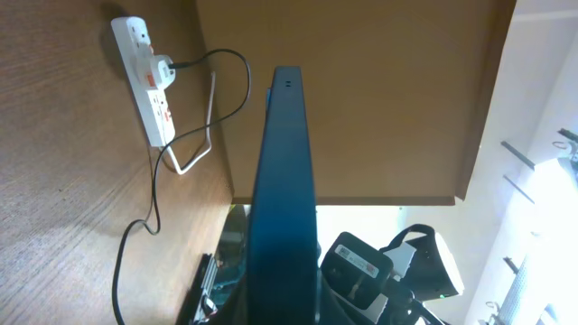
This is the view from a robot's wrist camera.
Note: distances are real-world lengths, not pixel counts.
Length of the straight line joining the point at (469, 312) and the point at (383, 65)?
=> 4.02 meters
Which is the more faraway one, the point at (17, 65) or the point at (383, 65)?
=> the point at (383, 65)
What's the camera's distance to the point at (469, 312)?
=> 3.59 meters
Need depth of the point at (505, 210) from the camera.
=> 2.99 meters
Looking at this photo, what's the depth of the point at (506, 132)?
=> 2.63 meters
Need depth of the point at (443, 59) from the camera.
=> 0.79 meters
